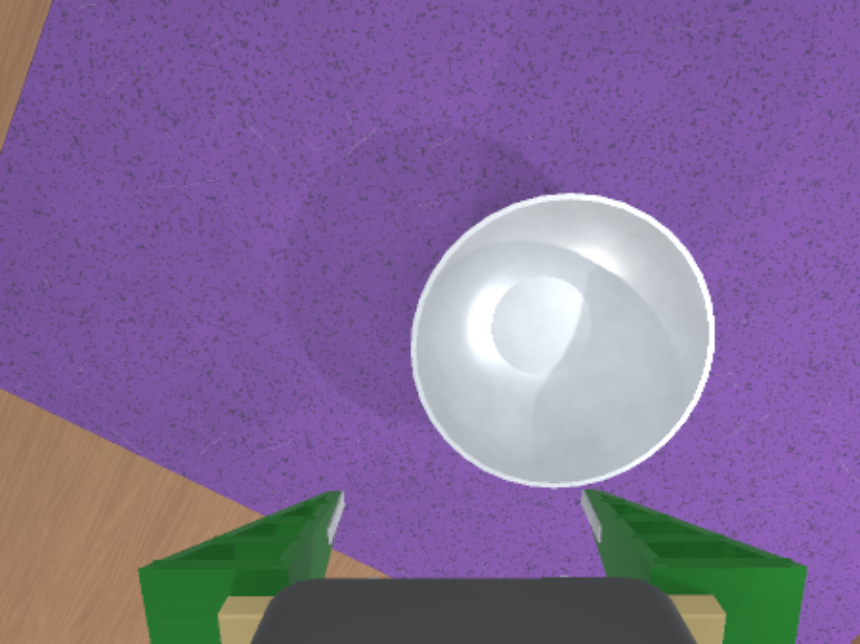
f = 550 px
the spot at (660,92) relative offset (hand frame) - Right by 125 millimeters, up by 149 millimeters, forward by 229 millimeters
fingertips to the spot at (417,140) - Left by 24 millimeters, up by 122 millimeters, forward by 227 millimeters
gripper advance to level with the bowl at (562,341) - 225 millimeters
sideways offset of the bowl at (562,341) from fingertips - Right by 73 millimeters
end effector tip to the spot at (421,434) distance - 241 millimeters
